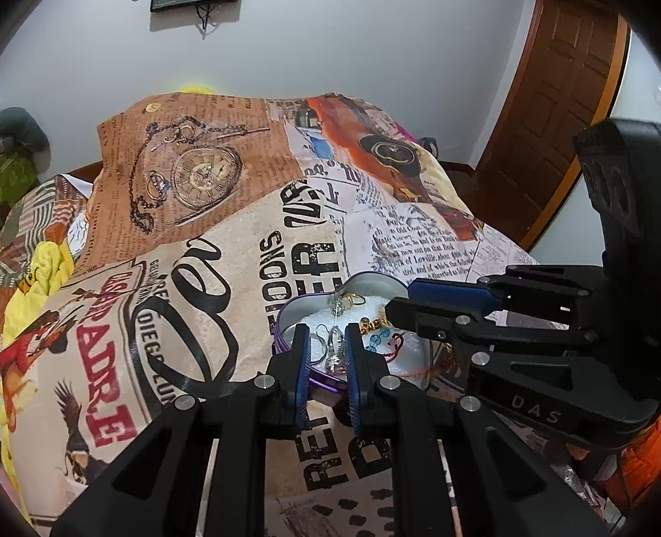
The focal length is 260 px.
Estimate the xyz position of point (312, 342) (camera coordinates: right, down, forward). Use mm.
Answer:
(-11, 45, 155)

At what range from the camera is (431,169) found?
1.919 ft

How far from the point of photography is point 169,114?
1.180 feet

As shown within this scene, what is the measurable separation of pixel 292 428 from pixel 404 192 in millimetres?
523

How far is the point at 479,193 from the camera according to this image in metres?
1.756

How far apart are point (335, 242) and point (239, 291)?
95mm

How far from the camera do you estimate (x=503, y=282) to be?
0.125 m

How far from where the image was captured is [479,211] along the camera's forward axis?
1605 millimetres

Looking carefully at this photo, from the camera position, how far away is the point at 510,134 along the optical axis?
143.1 centimetres

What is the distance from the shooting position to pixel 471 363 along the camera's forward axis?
7.7 cm

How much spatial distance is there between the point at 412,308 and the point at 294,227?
0.141 metres

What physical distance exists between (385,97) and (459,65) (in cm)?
62.0

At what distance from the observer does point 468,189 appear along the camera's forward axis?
1.764 m

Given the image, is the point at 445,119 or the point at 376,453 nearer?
the point at 376,453

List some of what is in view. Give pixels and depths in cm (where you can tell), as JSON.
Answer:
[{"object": "wooden door", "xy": [555, 98]}, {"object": "purple heart-shaped tin", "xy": [281, 333], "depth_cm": 14.8}, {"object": "printed bedspread", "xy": [226, 264], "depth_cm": 22.8}, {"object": "silver pendant", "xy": [335, 354], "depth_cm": 15.0}]

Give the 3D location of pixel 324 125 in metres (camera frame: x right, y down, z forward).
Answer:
(-0.015, -0.356, 0.583)

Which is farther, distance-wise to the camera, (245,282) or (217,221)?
(217,221)

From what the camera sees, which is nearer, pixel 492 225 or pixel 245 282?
pixel 245 282
